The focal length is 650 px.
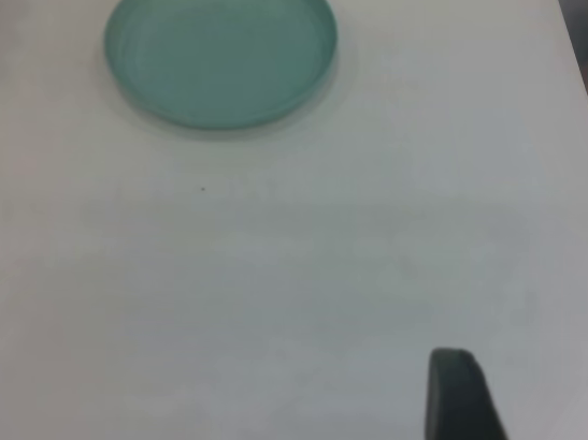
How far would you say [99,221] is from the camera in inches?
19.79

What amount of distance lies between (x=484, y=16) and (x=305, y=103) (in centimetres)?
20.2

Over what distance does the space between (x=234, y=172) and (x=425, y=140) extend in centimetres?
16.0

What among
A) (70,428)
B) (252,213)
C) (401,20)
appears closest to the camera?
(70,428)

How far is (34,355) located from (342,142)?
0.283 meters

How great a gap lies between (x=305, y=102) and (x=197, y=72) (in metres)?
0.099

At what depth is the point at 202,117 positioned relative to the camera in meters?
0.551

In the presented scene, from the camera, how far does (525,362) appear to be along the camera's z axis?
44.4 cm

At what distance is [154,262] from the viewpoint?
0.485 m

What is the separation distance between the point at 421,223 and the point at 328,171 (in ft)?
0.284

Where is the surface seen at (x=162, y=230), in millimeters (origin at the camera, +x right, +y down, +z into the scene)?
(-100, 8, 499)

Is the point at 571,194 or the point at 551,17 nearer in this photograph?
the point at 571,194

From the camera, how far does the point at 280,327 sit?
1.500 ft

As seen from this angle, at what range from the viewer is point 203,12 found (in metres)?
0.618

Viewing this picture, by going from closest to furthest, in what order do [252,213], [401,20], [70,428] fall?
[70,428], [252,213], [401,20]

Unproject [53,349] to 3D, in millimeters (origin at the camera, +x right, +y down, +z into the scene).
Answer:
(-164, 88, 449)

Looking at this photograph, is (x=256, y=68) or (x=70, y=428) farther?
(x=256, y=68)

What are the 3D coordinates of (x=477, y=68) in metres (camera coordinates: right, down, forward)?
(0.164, -0.136, 0.589)

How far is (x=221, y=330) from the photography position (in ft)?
1.499

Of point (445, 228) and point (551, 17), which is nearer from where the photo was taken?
point (445, 228)

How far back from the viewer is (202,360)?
445mm

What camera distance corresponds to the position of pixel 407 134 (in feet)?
1.798

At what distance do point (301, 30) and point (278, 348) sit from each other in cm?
30.6
